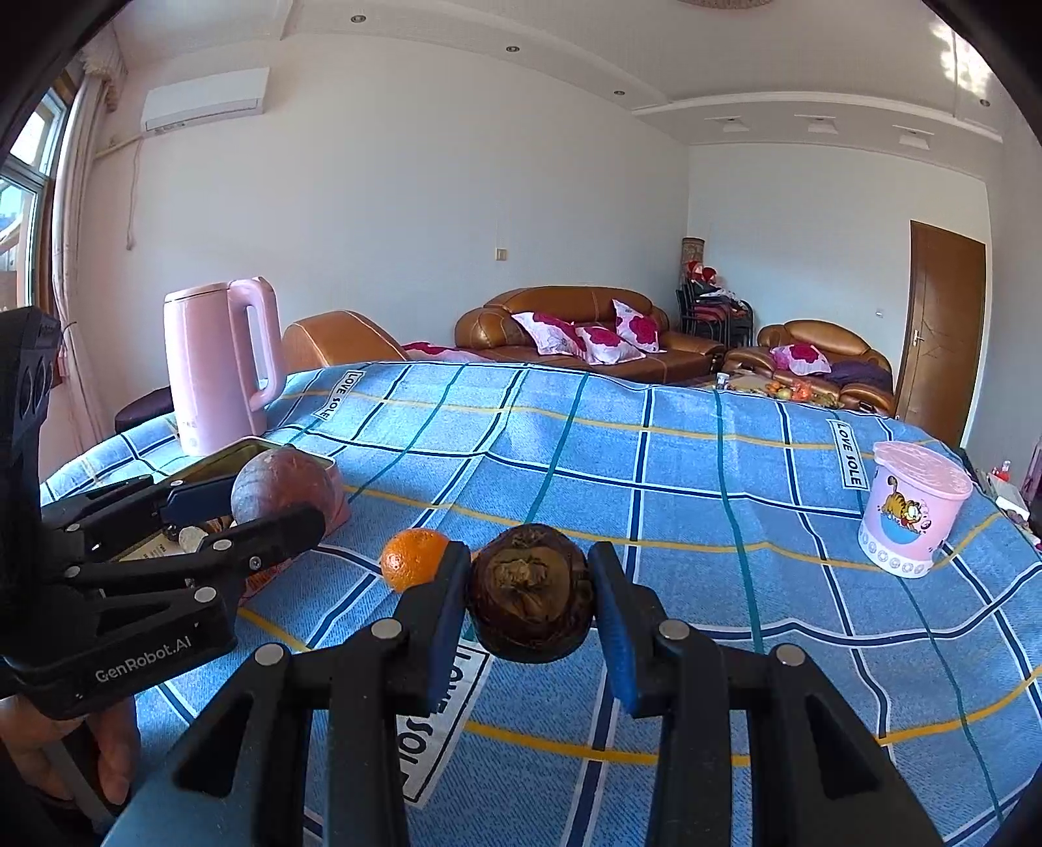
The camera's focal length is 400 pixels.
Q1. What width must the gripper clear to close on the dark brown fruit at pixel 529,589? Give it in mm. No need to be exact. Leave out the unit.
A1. 34

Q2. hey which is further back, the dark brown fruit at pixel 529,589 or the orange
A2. orange

